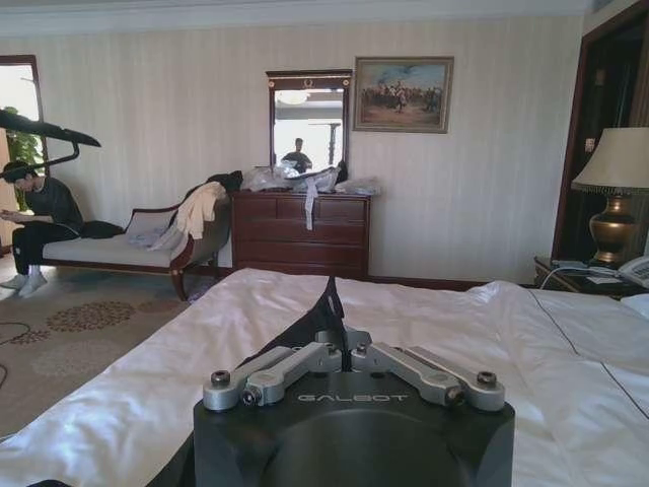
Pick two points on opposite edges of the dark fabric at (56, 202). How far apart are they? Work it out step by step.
Actual span ≈ 30.9 cm
Edges: (50, 216), (64, 185)
Apparent span = √((64 - 50)² + (216 - 185)²) = 34 px
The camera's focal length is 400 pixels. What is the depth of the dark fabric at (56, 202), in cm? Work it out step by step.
Distance from the camera = focal length × actual span / apparent span = 400 × 30.9 / 34 = 363.5 cm
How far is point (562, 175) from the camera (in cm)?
331.9
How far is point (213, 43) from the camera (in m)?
3.58
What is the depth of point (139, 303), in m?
3.19
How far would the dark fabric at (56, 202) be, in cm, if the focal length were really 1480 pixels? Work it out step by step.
Distance from the camera = focal length × actual span / apparent span = 1480 × 30.9 / 34 = 1345.1 cm
